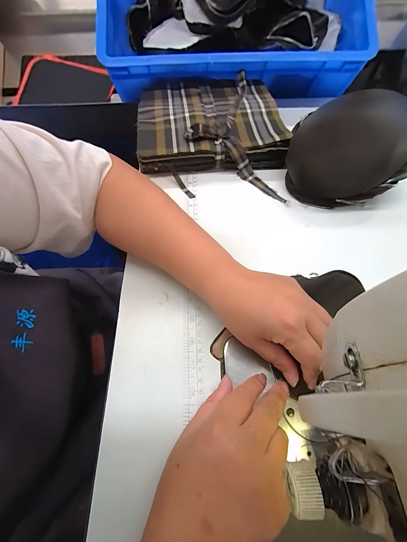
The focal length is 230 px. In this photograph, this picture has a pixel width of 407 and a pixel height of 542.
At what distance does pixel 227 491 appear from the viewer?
0.149 metres

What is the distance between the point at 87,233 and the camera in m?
0.288

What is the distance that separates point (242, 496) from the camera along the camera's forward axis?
14.7 centimetres

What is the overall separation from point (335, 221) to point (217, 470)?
34.2 centimetres

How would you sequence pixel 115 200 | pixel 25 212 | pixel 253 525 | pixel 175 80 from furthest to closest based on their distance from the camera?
pixel 175 80 → pixel 115 200 → pixel 25 212 → pixel 253 525

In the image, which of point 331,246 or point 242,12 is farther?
point 242,12

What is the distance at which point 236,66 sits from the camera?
440mm

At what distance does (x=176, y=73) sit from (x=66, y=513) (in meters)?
0.714

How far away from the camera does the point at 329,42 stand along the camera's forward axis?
0.513 metres

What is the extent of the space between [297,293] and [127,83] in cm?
53.0

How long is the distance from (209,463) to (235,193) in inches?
13.30

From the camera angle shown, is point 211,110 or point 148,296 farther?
point 211,110

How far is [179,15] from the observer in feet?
1.582

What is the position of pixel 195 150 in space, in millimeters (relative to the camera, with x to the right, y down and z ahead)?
(-12, -189, 366)

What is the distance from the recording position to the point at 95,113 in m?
0.531

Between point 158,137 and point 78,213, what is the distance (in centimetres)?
21.7

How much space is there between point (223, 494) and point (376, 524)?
9.0 centimetres

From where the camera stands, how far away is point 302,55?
435mm

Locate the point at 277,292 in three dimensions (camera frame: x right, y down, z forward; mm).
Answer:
(69, 20, 218)

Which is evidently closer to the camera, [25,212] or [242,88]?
[25,212]

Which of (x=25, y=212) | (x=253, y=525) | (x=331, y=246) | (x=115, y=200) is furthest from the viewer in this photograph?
(x=331, y=246)

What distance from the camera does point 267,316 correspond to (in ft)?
0.669

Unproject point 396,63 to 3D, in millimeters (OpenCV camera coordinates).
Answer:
(572, -615, 690)
